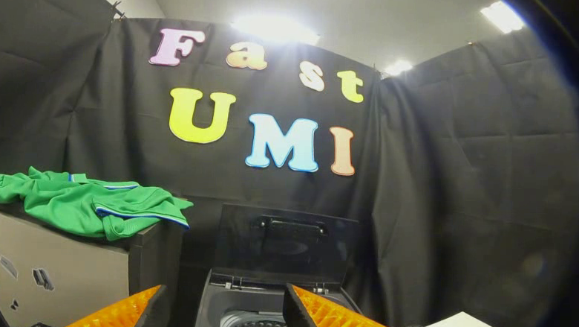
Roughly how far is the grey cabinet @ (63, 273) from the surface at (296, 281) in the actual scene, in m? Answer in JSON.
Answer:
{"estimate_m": 0.513}
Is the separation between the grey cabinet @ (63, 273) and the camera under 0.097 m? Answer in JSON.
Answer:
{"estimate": false}
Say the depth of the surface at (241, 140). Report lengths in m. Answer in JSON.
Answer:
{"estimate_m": 1.106}
